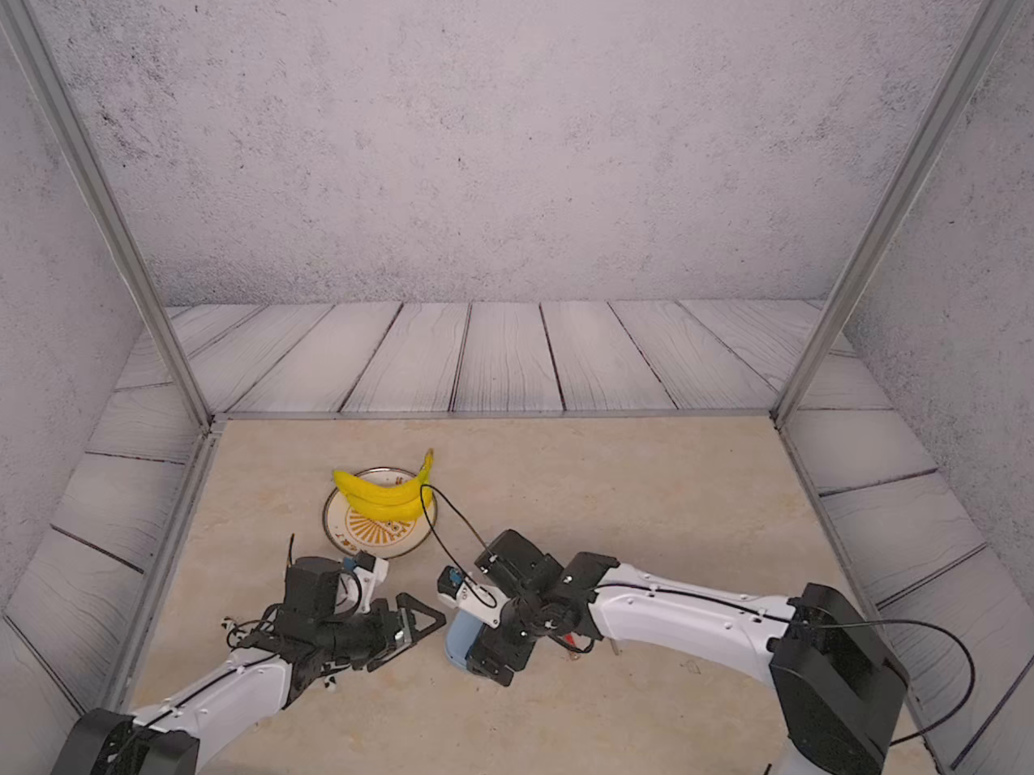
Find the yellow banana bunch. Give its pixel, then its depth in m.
(401, 502), 1.041 m
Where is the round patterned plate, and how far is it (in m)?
(353, 529), 1.055 m
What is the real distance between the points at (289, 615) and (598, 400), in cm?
79.1
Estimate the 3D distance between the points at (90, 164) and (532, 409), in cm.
84.5
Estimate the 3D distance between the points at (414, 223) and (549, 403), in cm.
45.7
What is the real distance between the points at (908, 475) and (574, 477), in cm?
51.4
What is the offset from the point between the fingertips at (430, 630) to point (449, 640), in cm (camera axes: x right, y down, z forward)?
2.7, 1.2, -0.5
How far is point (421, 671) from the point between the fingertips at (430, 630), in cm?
9.0
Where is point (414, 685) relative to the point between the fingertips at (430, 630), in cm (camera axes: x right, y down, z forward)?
-2.5, 8.8, 3.2
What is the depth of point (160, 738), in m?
0.460
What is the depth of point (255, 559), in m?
1.029
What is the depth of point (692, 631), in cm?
52.7
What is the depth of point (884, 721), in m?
0.467
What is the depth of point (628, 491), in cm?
111.9
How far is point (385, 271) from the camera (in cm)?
103.7
